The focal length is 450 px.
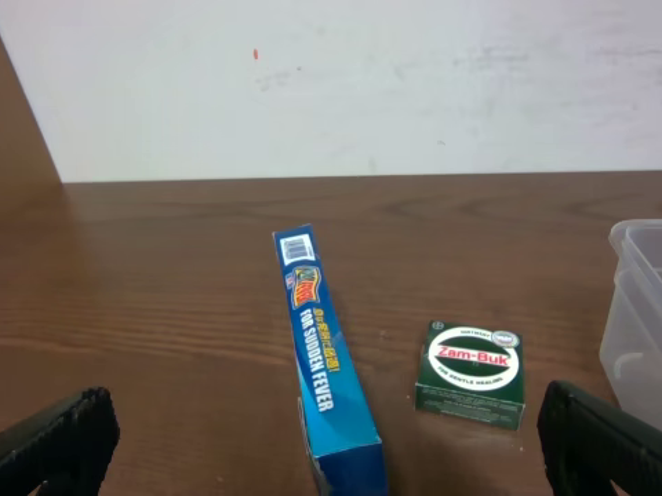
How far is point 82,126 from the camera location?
0.629 metres

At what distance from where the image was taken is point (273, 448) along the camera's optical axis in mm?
269

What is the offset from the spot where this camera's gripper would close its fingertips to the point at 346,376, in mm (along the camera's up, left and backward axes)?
(-18, -10, -86)

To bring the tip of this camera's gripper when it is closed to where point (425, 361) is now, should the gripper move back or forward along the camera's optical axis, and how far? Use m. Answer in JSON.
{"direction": "forward", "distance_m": 0.194}

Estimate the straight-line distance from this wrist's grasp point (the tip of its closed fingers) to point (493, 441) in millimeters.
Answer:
211

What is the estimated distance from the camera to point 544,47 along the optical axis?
0.496 metres

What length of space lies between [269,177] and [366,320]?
0.330 m

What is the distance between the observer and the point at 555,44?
0.493 metres

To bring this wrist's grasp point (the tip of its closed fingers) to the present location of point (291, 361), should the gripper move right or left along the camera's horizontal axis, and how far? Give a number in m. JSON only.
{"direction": "left", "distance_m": 0.025}

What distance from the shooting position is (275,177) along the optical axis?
0.628 metres

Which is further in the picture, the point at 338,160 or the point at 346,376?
the point at 338,160

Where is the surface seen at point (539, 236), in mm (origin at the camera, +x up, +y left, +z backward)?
(12, -208, -452)

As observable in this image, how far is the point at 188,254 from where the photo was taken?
1.548 feet

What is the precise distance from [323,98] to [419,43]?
12.9cm

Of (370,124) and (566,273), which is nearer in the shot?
(566,273)

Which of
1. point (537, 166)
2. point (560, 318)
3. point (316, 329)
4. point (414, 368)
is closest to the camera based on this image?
point (316, 329)

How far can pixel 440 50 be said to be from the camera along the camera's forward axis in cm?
51.0

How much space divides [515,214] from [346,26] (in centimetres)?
28.3

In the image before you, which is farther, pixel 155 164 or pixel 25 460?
pixel 155 164

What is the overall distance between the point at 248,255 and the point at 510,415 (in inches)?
11.41

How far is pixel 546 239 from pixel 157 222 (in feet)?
1.431

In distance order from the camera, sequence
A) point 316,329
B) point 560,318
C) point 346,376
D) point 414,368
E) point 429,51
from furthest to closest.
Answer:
point 429,51
point 560,318
point 414,368
point 316,329
point 346,376

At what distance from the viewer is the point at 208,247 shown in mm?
483

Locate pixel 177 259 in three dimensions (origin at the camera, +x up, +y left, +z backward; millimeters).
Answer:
(-12, 162, -465)

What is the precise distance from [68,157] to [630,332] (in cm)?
72.1

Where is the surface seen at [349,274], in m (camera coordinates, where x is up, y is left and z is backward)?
(-0.025, -0.017, -0.420)

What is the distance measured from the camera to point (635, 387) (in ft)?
0.851
